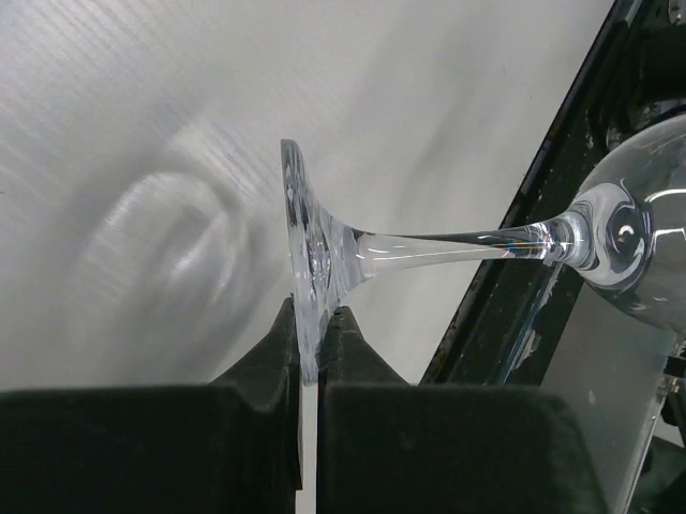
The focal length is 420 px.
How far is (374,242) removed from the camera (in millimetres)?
128

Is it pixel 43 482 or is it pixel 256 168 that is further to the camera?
pixel 256 168

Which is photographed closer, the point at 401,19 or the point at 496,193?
the point at 401,19

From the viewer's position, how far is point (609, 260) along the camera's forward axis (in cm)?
12.2

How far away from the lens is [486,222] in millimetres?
272

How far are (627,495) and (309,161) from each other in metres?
0.68

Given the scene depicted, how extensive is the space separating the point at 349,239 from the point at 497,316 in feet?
0.68

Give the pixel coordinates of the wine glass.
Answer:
(429, 248)

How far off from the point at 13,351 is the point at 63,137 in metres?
0.06

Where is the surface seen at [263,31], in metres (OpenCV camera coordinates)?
(-0.031, -0.087, 0.157)

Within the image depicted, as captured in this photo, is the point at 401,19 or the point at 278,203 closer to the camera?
the point at 278,203

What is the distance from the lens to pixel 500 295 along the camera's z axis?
296 millimetres

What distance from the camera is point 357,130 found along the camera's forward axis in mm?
193

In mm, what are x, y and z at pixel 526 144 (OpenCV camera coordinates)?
(127, -83, 292)

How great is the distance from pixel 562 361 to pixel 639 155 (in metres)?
0.30

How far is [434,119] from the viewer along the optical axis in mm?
226

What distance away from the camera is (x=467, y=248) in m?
0.13

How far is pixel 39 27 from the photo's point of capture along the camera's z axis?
115 mm
